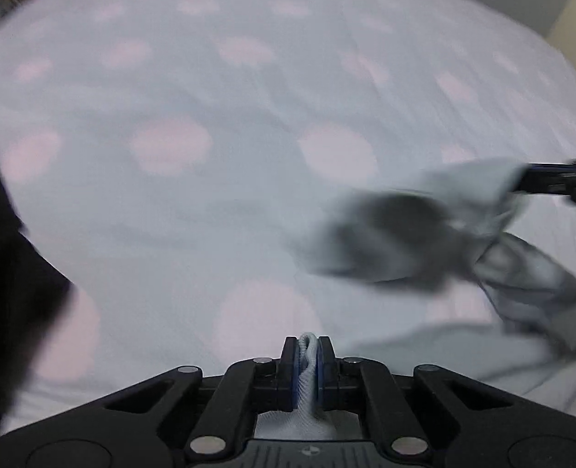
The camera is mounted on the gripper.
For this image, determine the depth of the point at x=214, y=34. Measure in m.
0.386
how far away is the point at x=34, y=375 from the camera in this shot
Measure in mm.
161
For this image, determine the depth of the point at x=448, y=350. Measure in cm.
20.3
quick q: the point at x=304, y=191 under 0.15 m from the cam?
No.
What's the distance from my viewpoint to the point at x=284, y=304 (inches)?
8.5
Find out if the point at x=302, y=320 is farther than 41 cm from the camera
No.
